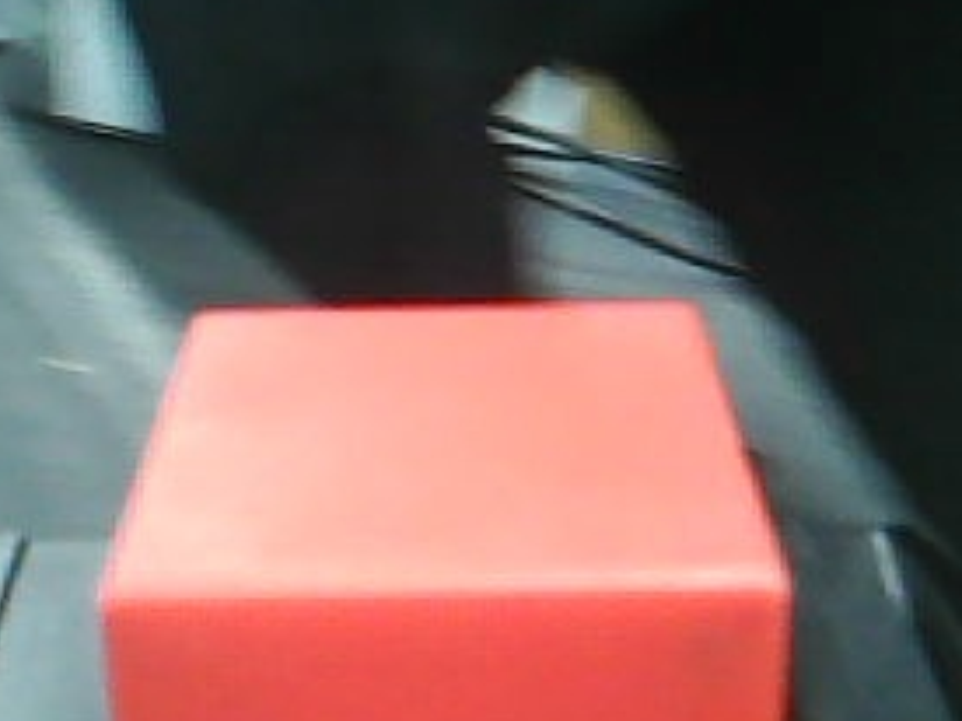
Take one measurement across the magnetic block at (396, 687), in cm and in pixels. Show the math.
Actual size ≈ 3.3 cm
Opposite edges: (110, 687), (788, 687)
Size in the image = 788 - 110 = 678 px
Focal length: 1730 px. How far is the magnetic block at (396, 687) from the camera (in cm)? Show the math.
Distance = focal length × actual size / size in the image = 1730 × 3.3 / 678 = 8.4 cm
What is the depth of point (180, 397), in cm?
10.0
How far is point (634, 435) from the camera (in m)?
0.094
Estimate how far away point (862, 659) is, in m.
0.100
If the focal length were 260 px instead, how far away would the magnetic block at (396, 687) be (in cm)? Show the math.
Distance = focal length × actual size / size in the image = 260 × 3.3 / 678 = 1.3 cm
